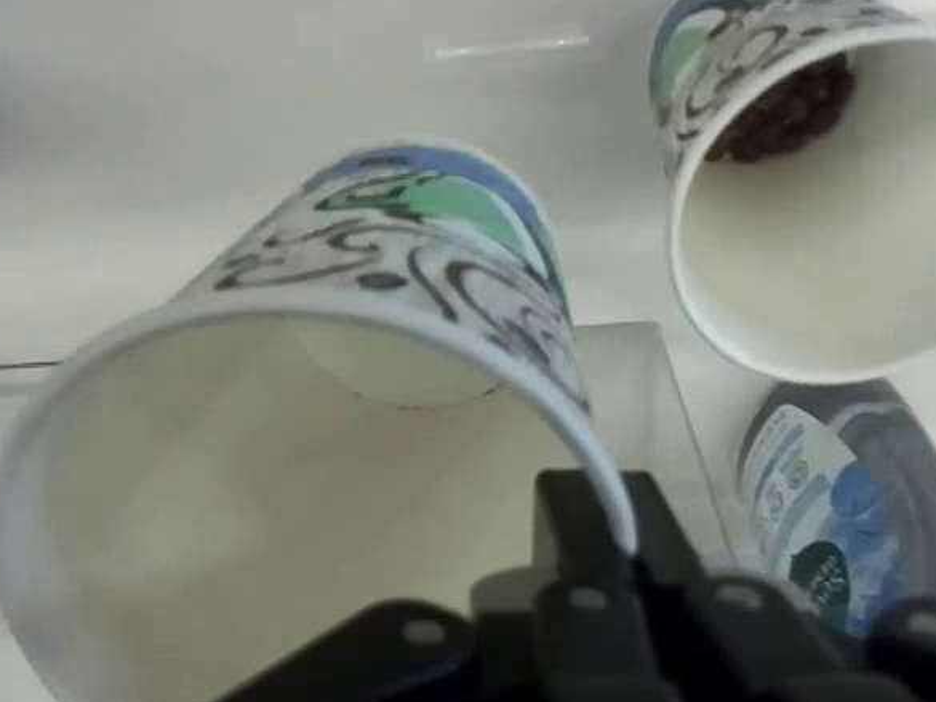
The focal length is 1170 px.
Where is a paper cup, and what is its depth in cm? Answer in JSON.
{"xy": [856, 245], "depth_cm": 31.8}
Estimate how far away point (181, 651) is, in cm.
18.2
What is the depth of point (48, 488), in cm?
16.5
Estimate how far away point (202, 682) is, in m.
0.180
